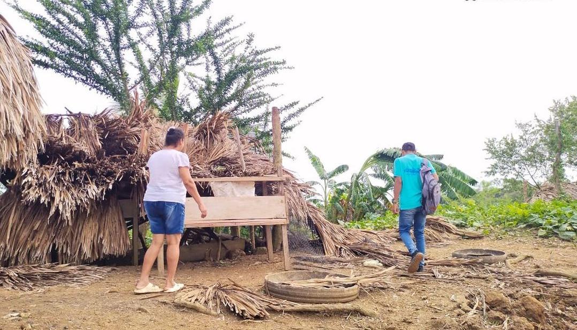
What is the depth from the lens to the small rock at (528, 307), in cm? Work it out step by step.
Opposite edges: (515, 303), (545, 320)
Actual size across the view ≈ 32.2 cm
Size in pixels = sqrt((545 - 515)^2 + (320 - 303)^2) = 34 px
Focal length ≈ 450 px
Depth = focal length * actual size / size in pixels = 450 * 32.2 / 34 = 426.2 cm
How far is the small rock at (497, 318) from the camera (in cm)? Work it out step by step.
Opposite edges: (487, 313), (505, 320)
Actual size across the view ≈ 18.4 cm
Size in pixels = sqrt((505 - 487)^2 + (320 - 313)^2) = 19 px
Depth = focal length * actual size / size in pixels = 450 * 18.4 / 19 = 435.8 cm
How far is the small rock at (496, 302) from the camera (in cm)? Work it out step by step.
Opposite edges: (484, 301), (510, 302)
Actual size across the view ≈ 24.8 cm
Size in pixels = sqrt((510 - 484)^2 + (302 - 301)^2) = 26 px
Depth = focal length * actual size / size in pixels = 450 * 24.8 / 26 = 429.2 cm
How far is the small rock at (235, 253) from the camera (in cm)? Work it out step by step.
Opposite edges: (226, 256), (245, 252)
Actual size across the view ≈ 31.8 cm
Size in pixels = sqrt((245 - 226)^2 + (256 - 252)^2) = 19 px
Depth = focal length * actual size / size in pixels = 450 * 31.8 / 19 = 753.2 cm
